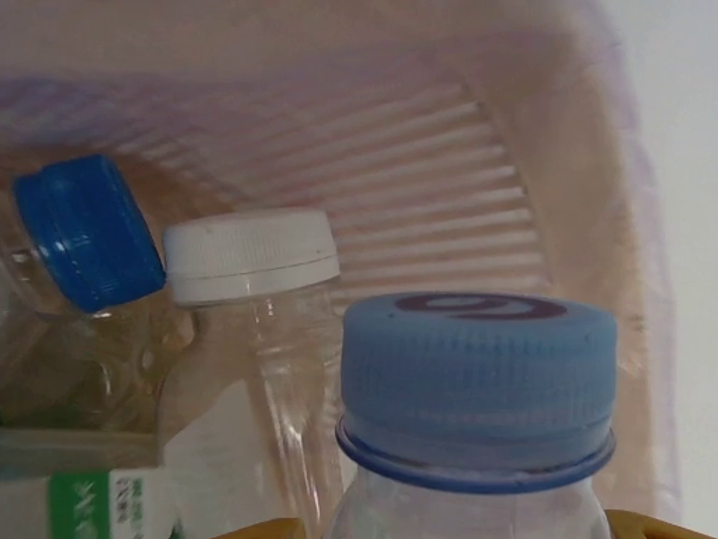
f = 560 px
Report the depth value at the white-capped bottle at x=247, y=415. 12.6 centimeters
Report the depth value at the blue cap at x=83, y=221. 10.9 centimeters
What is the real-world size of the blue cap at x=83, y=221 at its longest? 3.0 centimeters
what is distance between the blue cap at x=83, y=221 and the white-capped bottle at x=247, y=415 5.2 centimeters
